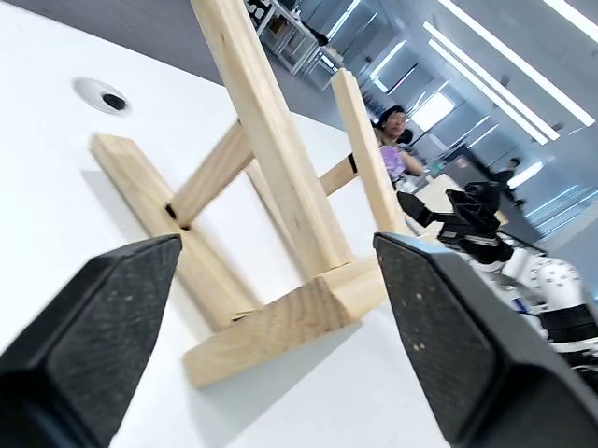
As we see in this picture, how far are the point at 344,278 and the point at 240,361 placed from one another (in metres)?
0.078

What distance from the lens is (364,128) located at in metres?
0.316

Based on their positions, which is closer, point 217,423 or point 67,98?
point 217,423

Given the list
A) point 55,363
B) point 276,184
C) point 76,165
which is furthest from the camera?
point 76,165

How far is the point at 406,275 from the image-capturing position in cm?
7.8

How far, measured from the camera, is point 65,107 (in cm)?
26.9

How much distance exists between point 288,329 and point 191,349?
0.267ft

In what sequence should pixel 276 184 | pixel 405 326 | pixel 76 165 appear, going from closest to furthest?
pixel 405 326
pixel 276 184
pixel 76 165

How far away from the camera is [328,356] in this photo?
10.95 inches

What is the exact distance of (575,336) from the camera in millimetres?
415

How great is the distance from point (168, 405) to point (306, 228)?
0.130m

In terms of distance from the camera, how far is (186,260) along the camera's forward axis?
22.3cm

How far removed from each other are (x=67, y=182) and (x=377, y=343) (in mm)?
348

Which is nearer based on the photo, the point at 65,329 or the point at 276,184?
the point at 65,329

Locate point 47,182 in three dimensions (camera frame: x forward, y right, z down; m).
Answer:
(0.209, -0.185, -0.039)

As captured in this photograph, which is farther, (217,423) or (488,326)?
(217,423)

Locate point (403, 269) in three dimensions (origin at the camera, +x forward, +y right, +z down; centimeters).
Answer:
(8.0, 3.0, 0.9)

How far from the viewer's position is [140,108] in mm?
337

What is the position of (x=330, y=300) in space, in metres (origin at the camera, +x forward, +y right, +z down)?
(0.129, 0.016, 0.029)

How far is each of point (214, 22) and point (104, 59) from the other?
0.265m

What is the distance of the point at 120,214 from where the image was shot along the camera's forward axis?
231 millimetres

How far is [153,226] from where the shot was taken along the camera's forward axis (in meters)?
0.232

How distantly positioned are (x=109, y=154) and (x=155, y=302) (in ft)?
0.739
